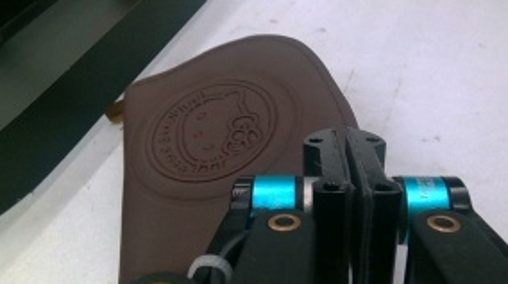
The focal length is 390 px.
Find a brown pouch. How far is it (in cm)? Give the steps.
Pixel: (222, 115)
Edge pixels: (123, 208), (309, 49)
Apparent size = sqrt((309 - 123)^2 + (208 - 49)^2) = 245 px
Real size: about 9.1 cm
Depth = focal length * real size / apparent size = 390 * 9.1 / 245 = 14.5 cm
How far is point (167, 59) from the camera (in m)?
0.221
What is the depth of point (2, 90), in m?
0.233
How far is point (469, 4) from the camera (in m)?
0.201
